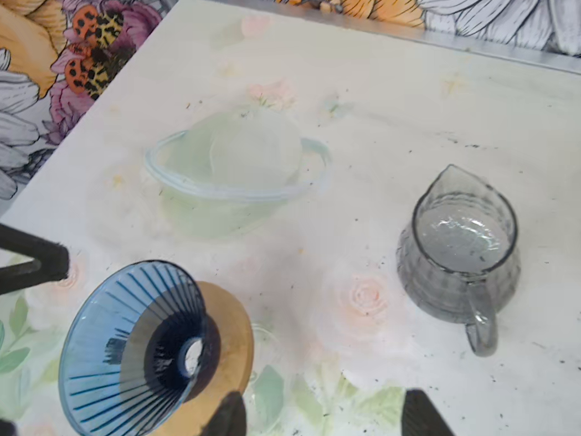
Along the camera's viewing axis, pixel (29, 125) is 0.63 meters out.
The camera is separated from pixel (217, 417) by 0.09 meters.
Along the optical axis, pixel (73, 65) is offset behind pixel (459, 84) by 0.22 meters.
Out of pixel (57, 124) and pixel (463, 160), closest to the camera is pixel (463, 160).
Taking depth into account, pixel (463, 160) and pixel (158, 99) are 0.46 meters apart.
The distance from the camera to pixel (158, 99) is 0.59 meters.
